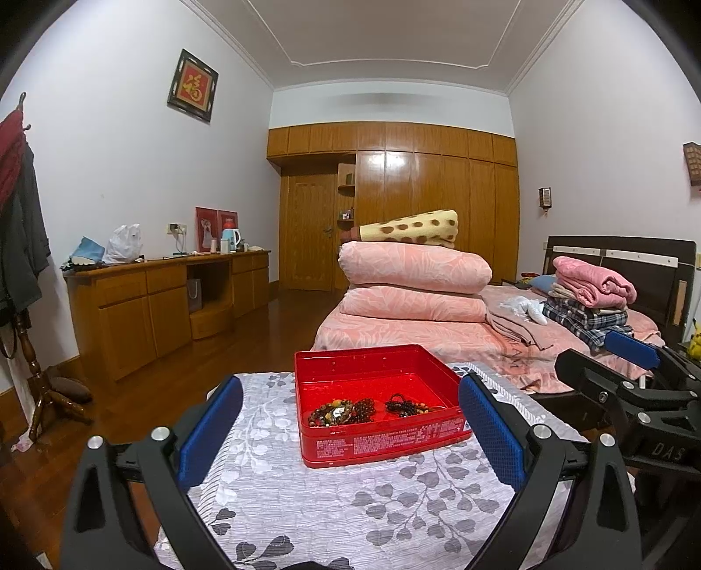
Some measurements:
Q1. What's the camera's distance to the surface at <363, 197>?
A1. 3.372 meters

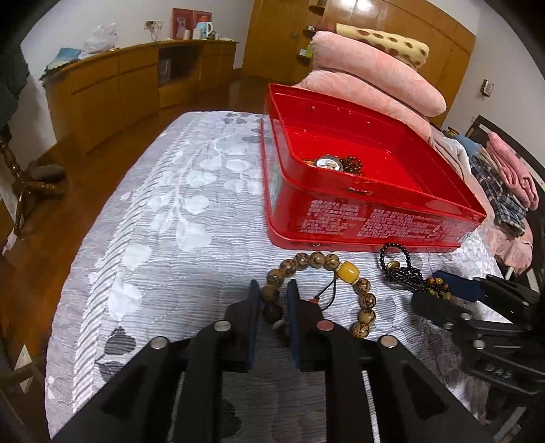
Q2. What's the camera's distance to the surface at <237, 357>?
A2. 0.065 meters

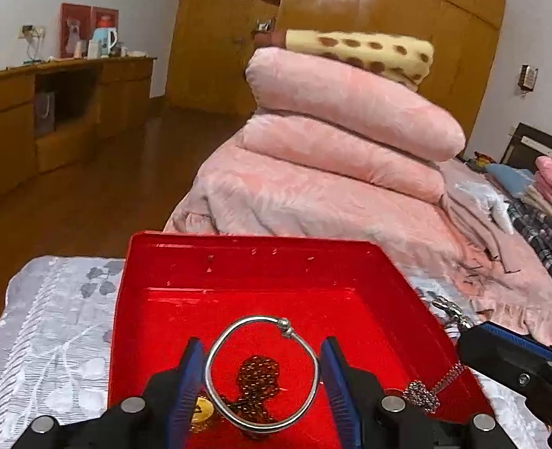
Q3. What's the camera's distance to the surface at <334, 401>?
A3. 0.089 meters

